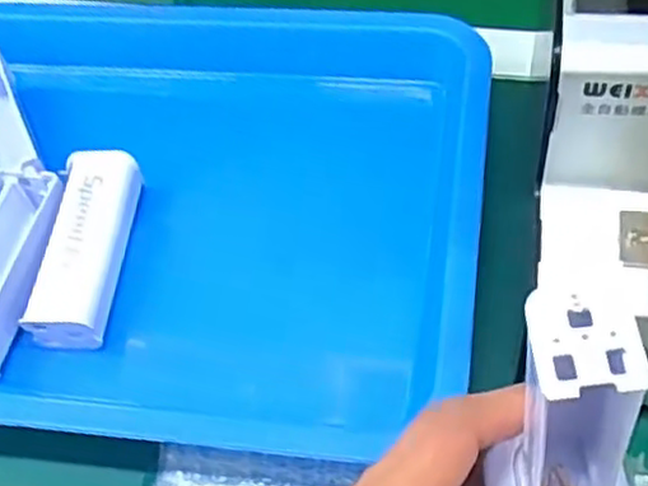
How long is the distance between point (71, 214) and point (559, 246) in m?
0.237

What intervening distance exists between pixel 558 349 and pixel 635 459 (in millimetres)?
163

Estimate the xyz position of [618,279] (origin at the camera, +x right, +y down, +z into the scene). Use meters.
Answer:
(0.108, 0.013, 0.289)

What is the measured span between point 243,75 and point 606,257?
32.7cm

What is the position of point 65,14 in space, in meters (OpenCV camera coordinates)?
(-0.162, -0.144, 0.530)

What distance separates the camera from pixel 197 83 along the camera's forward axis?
0.550 m

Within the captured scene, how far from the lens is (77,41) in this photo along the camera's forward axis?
0.525 m

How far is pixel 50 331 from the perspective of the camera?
378 millimetres

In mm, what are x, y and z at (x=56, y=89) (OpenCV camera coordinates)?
(-162, -93, 509)

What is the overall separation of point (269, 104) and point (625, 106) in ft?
1.019

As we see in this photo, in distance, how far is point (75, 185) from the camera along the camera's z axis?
416mm

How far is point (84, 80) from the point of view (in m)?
0.520

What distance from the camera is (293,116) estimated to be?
0.545m

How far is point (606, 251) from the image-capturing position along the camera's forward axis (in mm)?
297

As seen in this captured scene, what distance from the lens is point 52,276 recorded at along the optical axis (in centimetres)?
38.2

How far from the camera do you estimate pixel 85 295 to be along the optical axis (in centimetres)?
37.6
